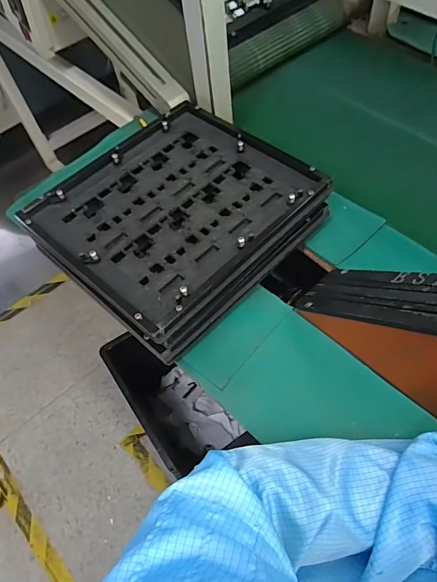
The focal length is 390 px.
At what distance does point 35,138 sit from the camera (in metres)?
1.568

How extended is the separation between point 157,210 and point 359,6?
2.026 ft

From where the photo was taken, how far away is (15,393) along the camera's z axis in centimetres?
122.2

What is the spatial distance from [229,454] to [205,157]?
390mm

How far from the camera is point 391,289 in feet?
1.290

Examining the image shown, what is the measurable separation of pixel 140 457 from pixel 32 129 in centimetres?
121.7

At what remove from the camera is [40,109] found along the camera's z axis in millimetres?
1515

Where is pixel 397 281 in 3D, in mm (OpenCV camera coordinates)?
(186, -8, 400)

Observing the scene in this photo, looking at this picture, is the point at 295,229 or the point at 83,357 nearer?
the point at 295,229

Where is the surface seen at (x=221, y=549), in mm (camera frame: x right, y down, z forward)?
(2, 163, 226)

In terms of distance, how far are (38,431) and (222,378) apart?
0.932 m

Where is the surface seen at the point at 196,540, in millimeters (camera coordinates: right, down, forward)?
(-14, 161, 232)

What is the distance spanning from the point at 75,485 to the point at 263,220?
94.3 cm

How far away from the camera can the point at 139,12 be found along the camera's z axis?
2.349 ft

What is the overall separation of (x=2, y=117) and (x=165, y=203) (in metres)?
1.531

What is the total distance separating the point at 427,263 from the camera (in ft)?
1.636

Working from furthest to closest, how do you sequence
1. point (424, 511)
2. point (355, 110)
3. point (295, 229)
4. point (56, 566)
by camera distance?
point (56, 566) → point (355, 110) → point (295, 229) → point (424, 511)

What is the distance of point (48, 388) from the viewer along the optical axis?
122.4cm

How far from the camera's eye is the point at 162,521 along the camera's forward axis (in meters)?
0.251

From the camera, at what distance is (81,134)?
1588 mm

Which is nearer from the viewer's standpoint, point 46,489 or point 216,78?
point 216,78

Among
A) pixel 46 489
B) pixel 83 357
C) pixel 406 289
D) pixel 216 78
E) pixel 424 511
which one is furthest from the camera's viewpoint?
pixel 83 357
